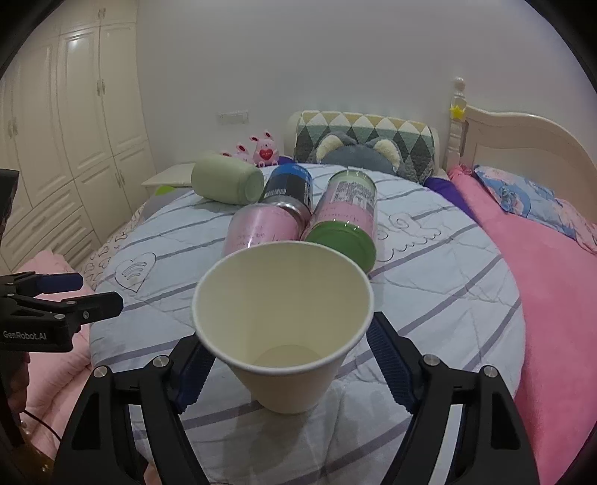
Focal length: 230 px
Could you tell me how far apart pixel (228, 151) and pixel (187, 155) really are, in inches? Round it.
The direct distance between pixel (228, 151) and pixel (187, 155) works out to 16 inches.
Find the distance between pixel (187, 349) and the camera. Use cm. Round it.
Pixel (187, 349) appears at a camera distance of 8 centimetres.
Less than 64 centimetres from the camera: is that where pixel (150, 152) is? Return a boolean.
false
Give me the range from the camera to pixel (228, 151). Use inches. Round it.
Along the camera's viewing axis, pixel (228, 151) is 55 inches out.
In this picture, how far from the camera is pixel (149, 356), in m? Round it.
Measured from the camera, pixel (149, 356) is 0.14 metres away.
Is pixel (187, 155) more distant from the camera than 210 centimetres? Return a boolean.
false
